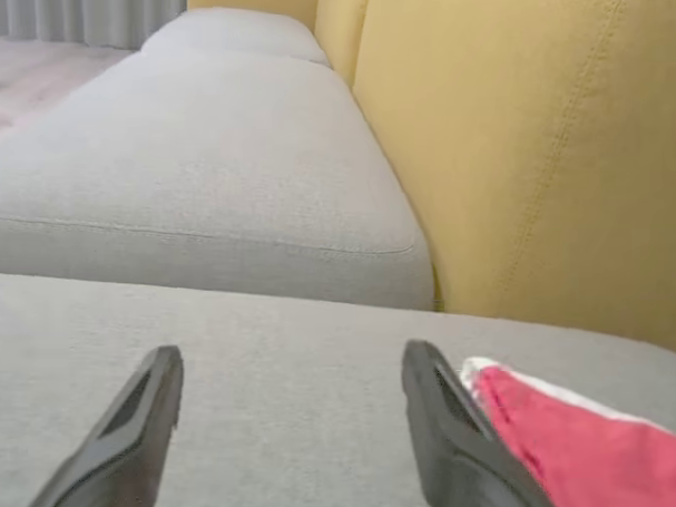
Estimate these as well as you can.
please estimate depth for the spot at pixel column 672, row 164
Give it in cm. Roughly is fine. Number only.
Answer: 50
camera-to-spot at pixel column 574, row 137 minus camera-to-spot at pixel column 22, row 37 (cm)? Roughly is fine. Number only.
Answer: -286
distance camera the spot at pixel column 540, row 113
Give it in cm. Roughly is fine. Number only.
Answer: 52
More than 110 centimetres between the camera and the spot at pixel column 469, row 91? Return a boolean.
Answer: false
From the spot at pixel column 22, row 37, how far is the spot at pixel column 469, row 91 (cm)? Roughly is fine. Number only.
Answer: 361
